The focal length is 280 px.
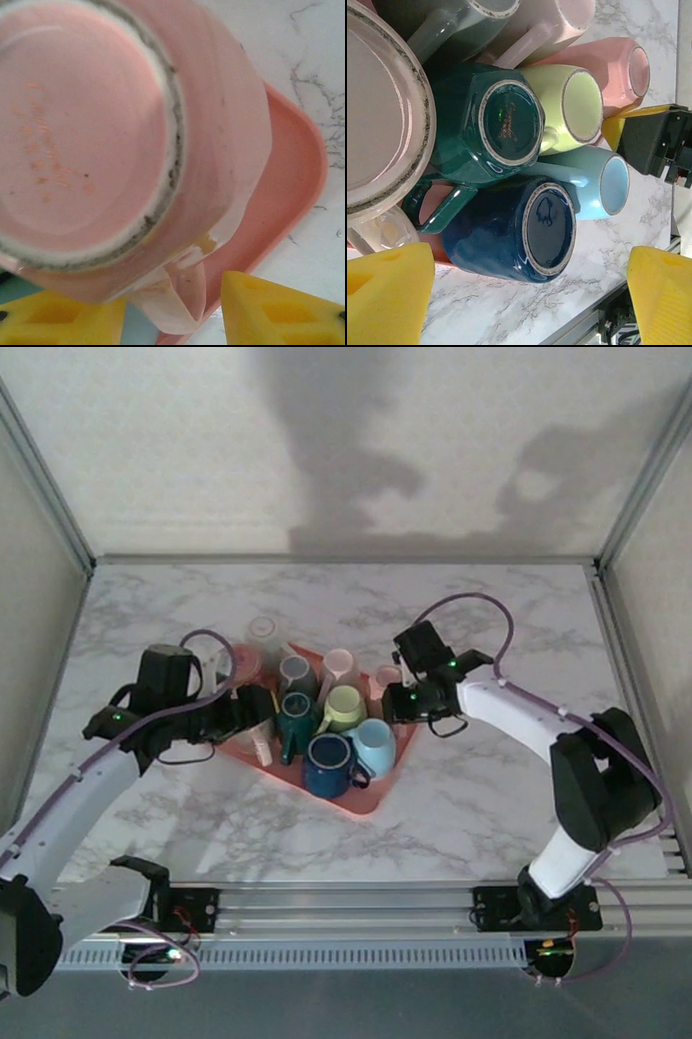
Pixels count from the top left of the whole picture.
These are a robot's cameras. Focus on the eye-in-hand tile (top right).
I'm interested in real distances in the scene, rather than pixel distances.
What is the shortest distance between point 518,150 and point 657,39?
21.80 inches

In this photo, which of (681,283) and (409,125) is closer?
(681,283)

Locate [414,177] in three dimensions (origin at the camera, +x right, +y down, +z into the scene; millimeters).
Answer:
(-43, 2, 118)

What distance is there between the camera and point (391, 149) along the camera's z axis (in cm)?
10.8

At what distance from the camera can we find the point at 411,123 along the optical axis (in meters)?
0.113

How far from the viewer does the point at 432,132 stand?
0.123 metres

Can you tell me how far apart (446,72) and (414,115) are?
5.7cm

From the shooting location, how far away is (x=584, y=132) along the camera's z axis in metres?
0.217

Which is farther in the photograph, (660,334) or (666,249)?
(666,249)

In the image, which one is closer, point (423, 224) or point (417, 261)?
point (417, 261)

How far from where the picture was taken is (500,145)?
150mm

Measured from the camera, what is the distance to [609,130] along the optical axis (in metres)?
0.278

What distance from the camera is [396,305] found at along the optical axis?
7.2 centimetres

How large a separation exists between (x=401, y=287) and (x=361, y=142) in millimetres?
55

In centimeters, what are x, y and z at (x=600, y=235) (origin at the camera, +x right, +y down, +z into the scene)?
(13.0, 10.2, 44.8)

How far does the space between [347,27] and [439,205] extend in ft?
0.364

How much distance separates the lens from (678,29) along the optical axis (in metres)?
0.698
